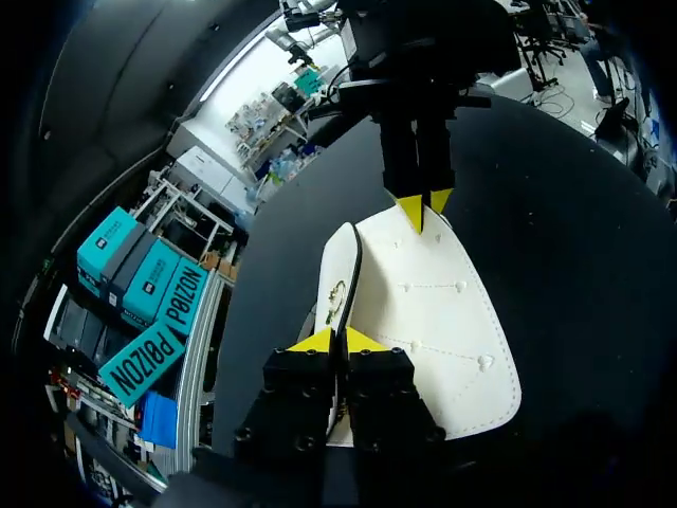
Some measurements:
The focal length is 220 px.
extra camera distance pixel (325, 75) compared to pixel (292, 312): 3.11 m.
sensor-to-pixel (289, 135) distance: 4.23 m.
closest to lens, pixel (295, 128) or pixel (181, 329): Pixel (181, 329).
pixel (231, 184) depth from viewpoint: 4.06 m.
